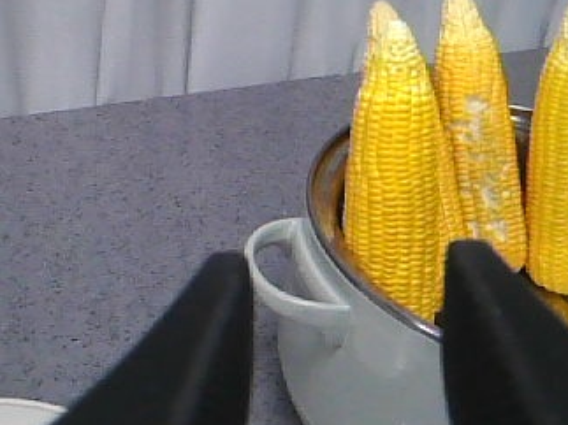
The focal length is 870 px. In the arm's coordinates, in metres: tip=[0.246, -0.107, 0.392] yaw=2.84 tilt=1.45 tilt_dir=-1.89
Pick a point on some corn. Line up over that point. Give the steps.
Corn: at (398, 158)
Spot straight below the gripper: below the image
Error right in the image ≈ 0.051 m
Error up in the image ≈ 0.263 m
Image right, in the arm's axes = (cos(yaw), sin(yaw)) = (cos(2.84), sin(2.84)) = (-0.955, 0.297)
Image up, in the arm's axes = (-sin(yaw), cos(yaw)) = (-0.297, -0.955)
Move = error right * image right + error up * image up = 0.051 * (-0.955, 0.297) + 0.263 * (-0.297, -0.955) = (-0.127, -0.236) m
Target = tip + move = (0.246, -0.107) + (-0.127, -0.236) = (0.119, -0.343) m
Distance to move = sqrt((-0.127)^2 + (-0.236)^2) = 0.268 m
Lined up before the move (within 0.02 m)? 0.268 >= 0.02, so no
